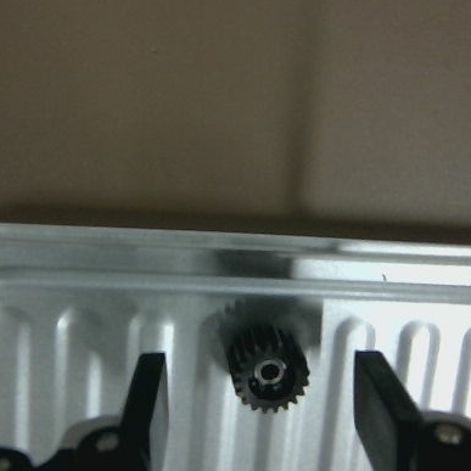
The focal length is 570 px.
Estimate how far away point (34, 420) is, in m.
0.164
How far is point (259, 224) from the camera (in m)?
0.163
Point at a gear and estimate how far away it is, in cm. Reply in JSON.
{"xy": [268, 366], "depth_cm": 16.0}
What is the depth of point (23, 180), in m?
0.155
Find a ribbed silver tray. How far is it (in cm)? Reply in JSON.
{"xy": [16, 327], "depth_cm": 15.9}
